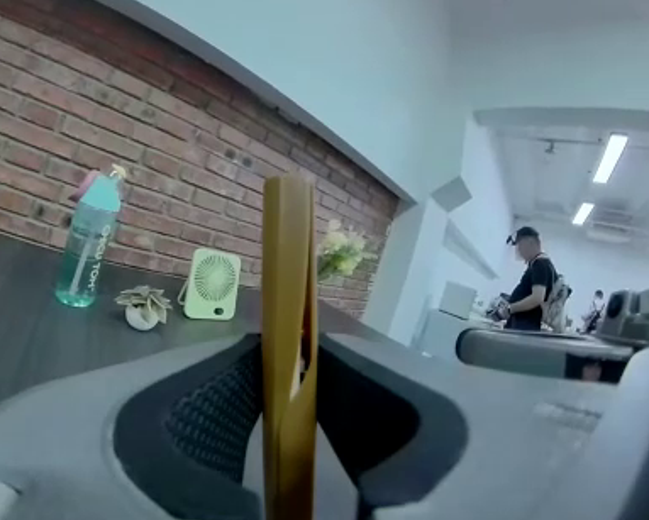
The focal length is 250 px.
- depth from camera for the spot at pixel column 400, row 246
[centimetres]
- 151 centimetres.
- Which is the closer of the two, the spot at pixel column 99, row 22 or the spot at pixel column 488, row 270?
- The spot at pixel column 99, row 22.
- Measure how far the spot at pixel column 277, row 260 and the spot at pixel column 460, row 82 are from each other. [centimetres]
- 203 centimetres.
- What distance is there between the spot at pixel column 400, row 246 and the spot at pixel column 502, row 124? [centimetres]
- 112 centimetres.
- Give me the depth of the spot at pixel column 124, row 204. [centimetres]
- 57 centimetres.
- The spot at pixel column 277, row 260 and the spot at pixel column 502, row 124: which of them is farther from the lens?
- The spot at pixel column 502, row 124.
